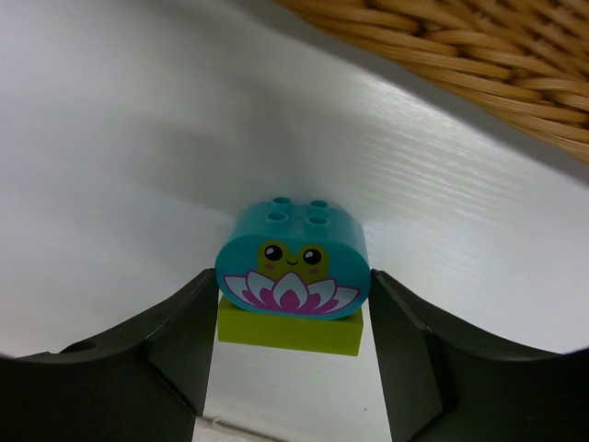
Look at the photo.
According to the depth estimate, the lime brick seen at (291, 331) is fifteen centimetres from the camera.
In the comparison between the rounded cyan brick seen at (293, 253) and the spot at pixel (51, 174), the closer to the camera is the rounded cyan brick seen at (293, 253).
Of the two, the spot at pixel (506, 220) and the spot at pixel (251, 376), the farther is the spot at pixel (251, 376).
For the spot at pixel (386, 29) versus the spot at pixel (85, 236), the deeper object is the spot at pixel (85, 236).
